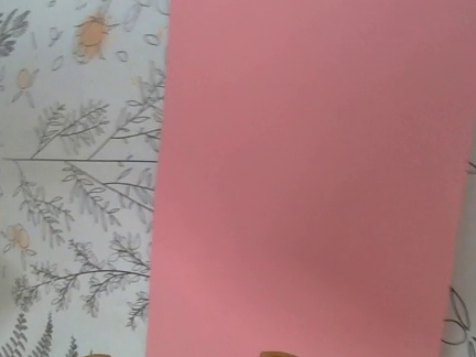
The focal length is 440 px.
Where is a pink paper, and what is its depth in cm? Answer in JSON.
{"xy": [326, 72], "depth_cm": 12.5}
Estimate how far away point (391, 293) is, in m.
0.118
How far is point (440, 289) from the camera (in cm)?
11.1
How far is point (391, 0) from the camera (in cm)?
11.4
